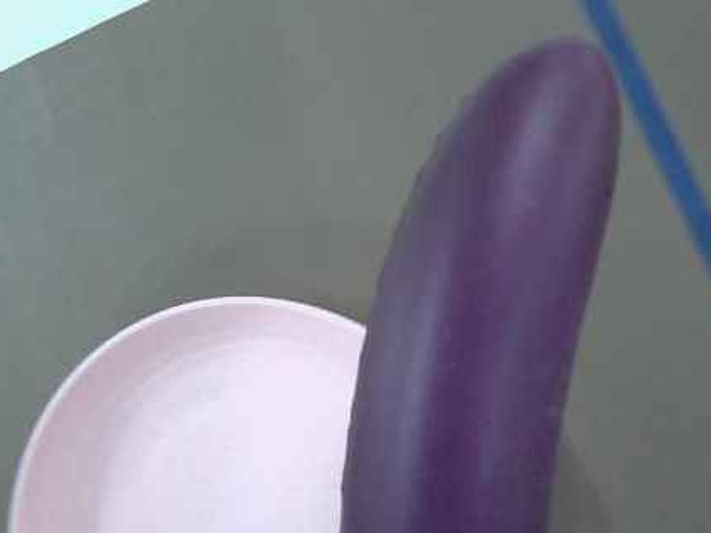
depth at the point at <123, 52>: 33.1 cm
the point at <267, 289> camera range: 31.3 cm
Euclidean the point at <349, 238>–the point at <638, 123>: 11.6 cm
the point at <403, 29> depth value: 30.2 cm
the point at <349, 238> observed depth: 30.5 cm
